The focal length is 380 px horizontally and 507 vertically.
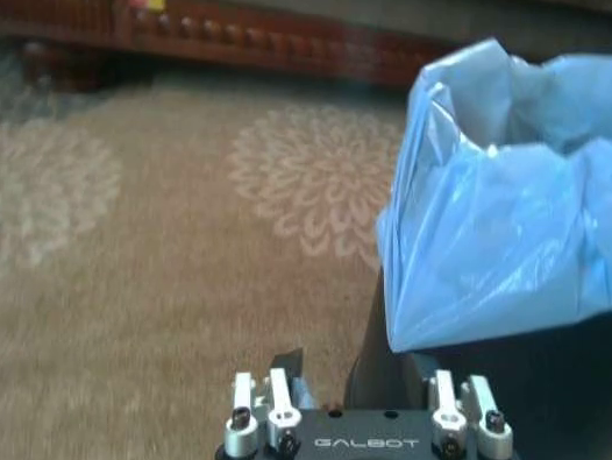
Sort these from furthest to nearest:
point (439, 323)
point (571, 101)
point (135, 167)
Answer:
point (135, 167), point (571, 101), point (439, 323)

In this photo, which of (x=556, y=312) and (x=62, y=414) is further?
(x=62, y=414)

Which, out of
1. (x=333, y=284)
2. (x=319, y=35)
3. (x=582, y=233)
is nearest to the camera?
(x=582, y=233)

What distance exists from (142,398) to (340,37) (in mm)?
618

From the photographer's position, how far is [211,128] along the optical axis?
2.493 feet

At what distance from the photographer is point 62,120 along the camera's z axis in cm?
70.9

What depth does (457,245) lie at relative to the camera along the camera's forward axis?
210 mm

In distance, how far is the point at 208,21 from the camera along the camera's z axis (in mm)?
733

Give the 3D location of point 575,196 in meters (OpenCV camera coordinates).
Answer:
(0.133, -0.013, 0.178)

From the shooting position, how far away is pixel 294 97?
2.974 feet

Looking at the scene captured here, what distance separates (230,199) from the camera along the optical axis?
2.026 ft

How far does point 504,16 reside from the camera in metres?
0.807

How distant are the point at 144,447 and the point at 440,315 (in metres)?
0.287

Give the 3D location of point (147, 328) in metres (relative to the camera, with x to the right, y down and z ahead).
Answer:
(-0.178, 0.084, 0.442)

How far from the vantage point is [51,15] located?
0.694 metres

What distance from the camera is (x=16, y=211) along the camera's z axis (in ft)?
1.772

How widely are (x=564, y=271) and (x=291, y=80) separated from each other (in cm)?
85.8

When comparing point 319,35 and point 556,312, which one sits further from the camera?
point 319,35

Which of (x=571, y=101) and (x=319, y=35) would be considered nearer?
(x=571, y=101)

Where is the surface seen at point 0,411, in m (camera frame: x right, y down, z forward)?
(-0.275, 0.123, 0.362)

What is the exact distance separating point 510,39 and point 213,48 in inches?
25.47

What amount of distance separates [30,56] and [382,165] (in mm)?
678

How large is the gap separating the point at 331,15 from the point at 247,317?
0.513m
